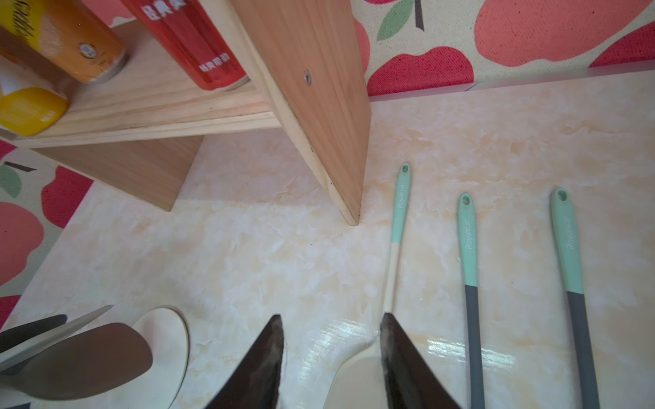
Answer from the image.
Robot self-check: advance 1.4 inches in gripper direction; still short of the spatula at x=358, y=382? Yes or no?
Yes.
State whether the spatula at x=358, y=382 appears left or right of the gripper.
Right.
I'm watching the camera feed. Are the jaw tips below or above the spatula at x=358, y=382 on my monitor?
Above.
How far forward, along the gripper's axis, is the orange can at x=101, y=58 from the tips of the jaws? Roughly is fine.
About 0.22 metres.
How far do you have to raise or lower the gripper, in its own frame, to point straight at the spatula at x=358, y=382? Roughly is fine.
0.19 metres down.
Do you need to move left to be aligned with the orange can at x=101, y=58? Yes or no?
Yes.
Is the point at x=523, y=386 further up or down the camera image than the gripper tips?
Down.
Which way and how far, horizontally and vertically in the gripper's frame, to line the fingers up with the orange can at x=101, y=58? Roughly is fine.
0.25 metres left, then 0.10 metres up.
